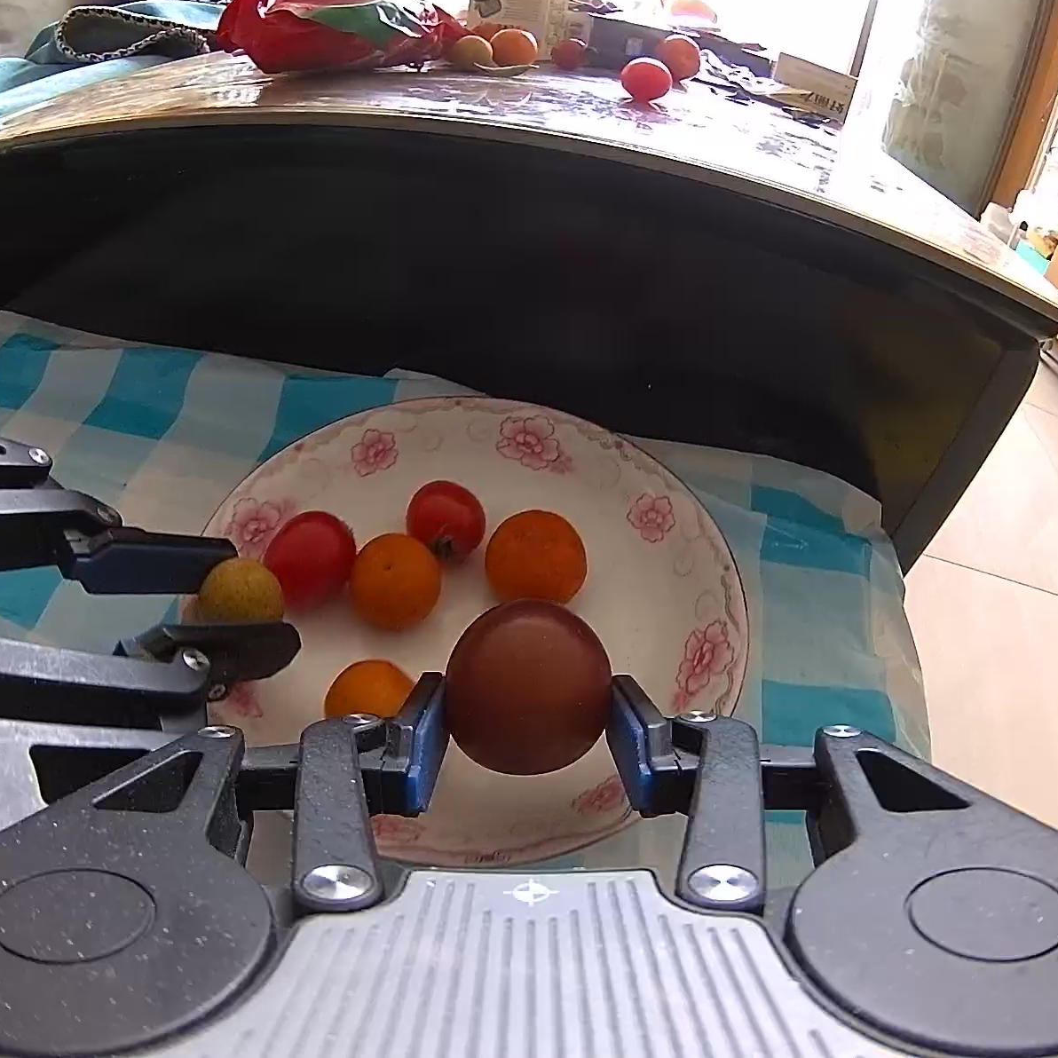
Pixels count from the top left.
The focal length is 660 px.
Operator: Tell me the width of the dark red-brown fruit in the real world.
[A] 5.0 cm
[B] 3.3 cm
Robot: B
Operator: Range to the checked cloth?
[A] 51.6 cm
[B] 28.0 cm
[C] 15.2 cm
Robot: B
Operator: Order the dark red-brown fruit and the dark desk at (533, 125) by distance to the camera: which is closest?
[A] the dark red-brown fruit
[B] the dark desk
Robot: A
Operator: Along the viewing direction, how far away is the floral plate?
[A] 37.5 cm
[B] 21.6 cm
Robot: B
